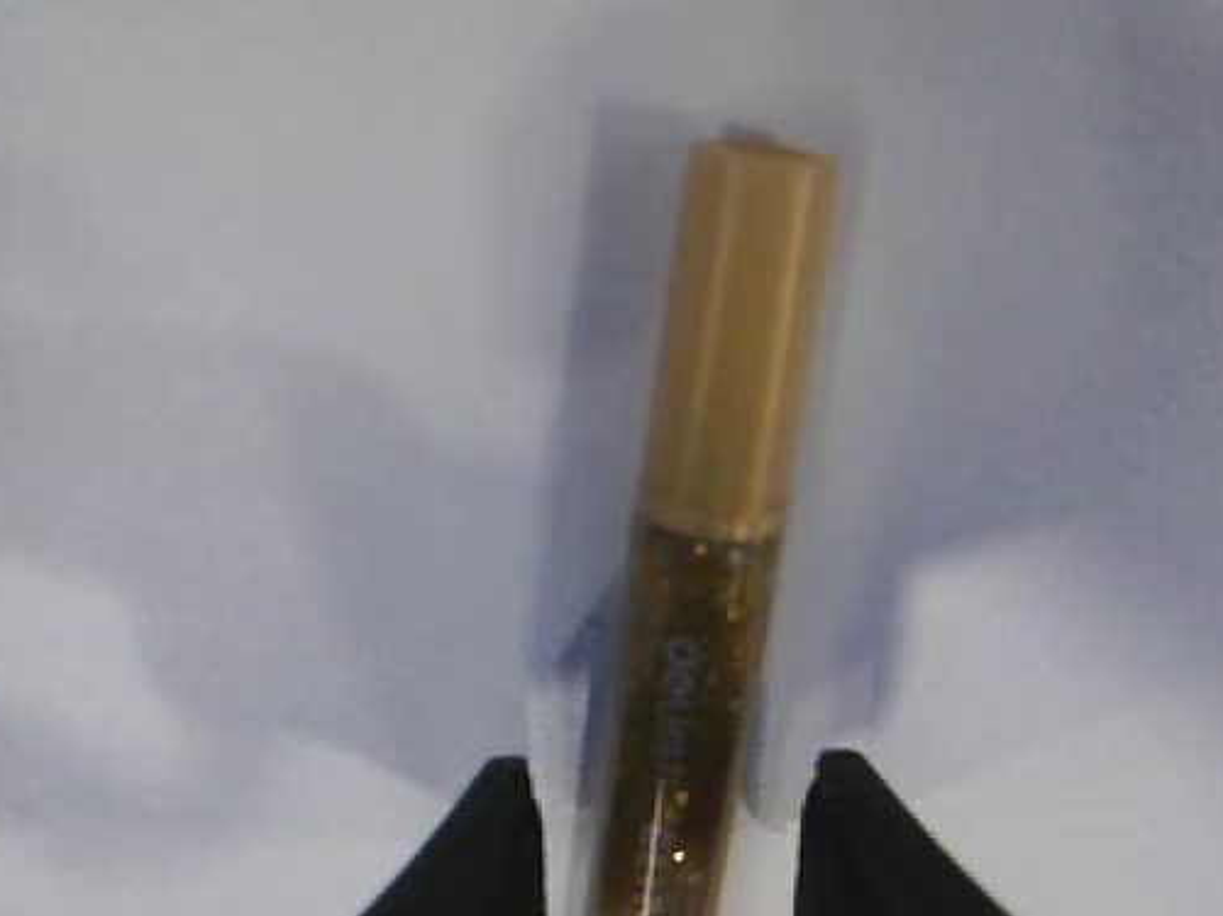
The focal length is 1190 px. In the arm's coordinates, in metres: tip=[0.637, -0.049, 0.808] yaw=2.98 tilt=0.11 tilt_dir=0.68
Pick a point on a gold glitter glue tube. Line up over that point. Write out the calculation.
Gold glitter glue tube: at (757, 199)
Spot straight below the gripper: (662, 790)
Gap right in the picture ≈ 0.007 m
Gap up in the picture ≈ 0.058 m
Picture right, in the arm's axes = (cos(yaw), sin(yaw)) = (cos(2.98), sin(2.98)) = (-0.987, 0.161)
Picture up, in the arm's axes = (-sin(yaw), cos(yaw)) = (-0.161, -0.987)
Move = gap right × picture right + gap up × picture up = 0.007 × (-0.987, 0.161) + 0.058 × (-0.161, -0.987) = (-0.016, -0.056) m
Goal = tip + move = (0.637, -0.049) + (-0.016, -0.056) = (0.621, -0.105) m
Length of the move = √((-0.016)² + (-0.056)²) = 0.058 m
Lined up to begin with (within 0.02 m)? 0.058 ≥ 0.02, so no
